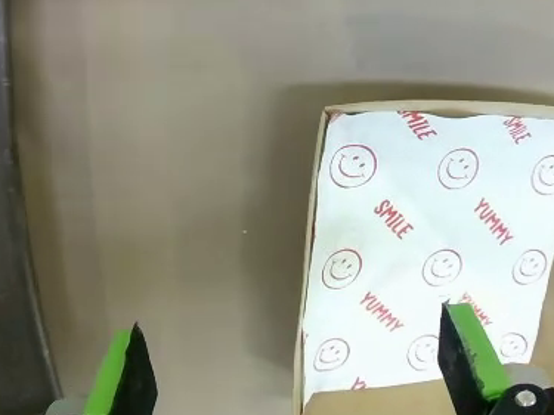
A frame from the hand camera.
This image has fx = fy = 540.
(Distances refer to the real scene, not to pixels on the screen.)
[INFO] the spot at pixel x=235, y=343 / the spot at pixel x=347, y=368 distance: 5 cm.
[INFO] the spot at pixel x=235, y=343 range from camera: 23 cm.
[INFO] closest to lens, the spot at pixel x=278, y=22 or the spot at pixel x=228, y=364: The spot at pixel x=278, y=22.
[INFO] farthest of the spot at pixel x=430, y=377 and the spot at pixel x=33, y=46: The spot at pixel x=430, y=377.
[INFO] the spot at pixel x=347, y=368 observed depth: 24 cm.
